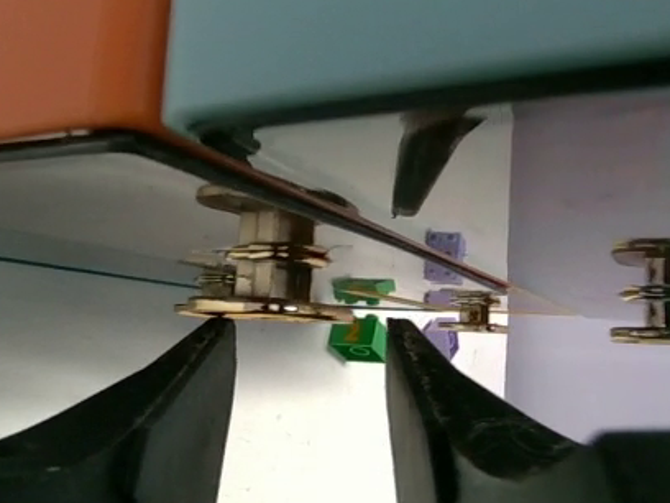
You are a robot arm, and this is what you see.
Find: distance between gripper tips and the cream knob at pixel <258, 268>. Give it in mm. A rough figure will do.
30mm
